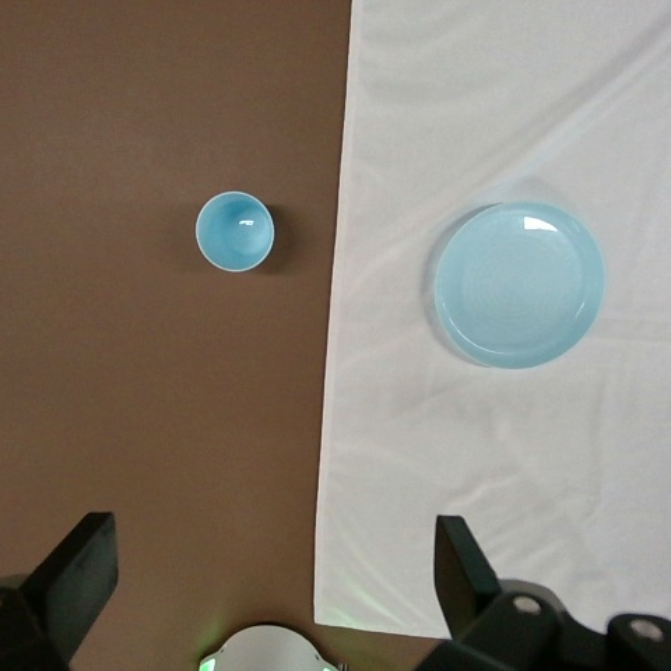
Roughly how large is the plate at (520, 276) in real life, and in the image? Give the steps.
Physical span ≈ 18.6 cm
Edge pixels: (435, 285), (604, 285)
Span in pixels = 604 - 435 = 169 px
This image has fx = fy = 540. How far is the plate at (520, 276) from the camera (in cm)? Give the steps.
Distance from the camera = focal length · physical span / span in pixels = 540 · 18.6 / 169 = 59.4 cm
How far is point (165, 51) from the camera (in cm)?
56.4
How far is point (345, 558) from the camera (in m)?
0.681
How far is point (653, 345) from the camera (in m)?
0.609
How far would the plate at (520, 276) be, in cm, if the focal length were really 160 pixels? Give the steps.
Distance from the camera = focal length · physical span / span in pixels = 160 · 18.6 / 169 = 17.6 cm
